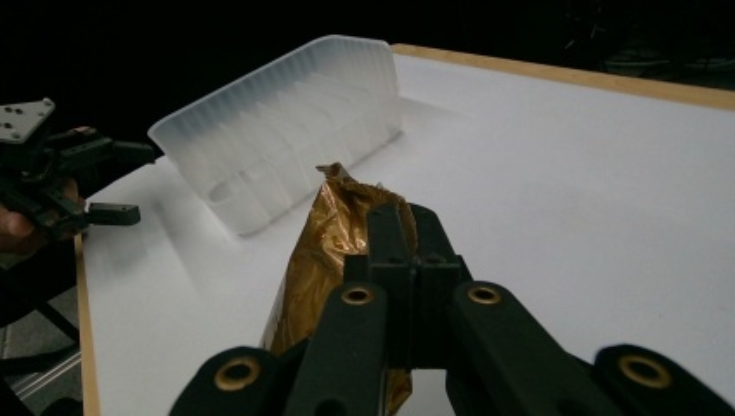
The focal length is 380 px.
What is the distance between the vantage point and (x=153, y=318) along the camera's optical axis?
30.9 centimetres

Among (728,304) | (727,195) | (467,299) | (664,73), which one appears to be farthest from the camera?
(664,73)

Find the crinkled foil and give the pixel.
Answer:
(347, 200)

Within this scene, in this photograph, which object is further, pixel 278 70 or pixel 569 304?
pixel 278 70

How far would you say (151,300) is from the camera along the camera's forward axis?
1.066 feet

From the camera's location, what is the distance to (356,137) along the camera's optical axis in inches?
14.59

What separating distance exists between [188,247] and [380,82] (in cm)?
26.1

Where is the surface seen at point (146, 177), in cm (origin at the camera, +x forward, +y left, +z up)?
(49.4, 29.0, 4.2)

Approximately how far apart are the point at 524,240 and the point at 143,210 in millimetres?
410

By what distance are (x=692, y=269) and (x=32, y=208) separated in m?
0.50

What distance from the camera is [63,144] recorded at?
14.91 inches

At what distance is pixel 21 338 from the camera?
1.41 metres

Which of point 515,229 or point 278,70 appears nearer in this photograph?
point 515,229

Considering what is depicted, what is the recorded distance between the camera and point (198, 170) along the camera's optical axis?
0.42m

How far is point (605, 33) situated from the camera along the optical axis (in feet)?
5.46

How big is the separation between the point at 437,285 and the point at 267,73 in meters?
0.41

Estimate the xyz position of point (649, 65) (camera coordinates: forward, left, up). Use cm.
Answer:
(157.4, -119.6, 60.8)

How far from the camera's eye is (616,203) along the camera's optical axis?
0.27 metres
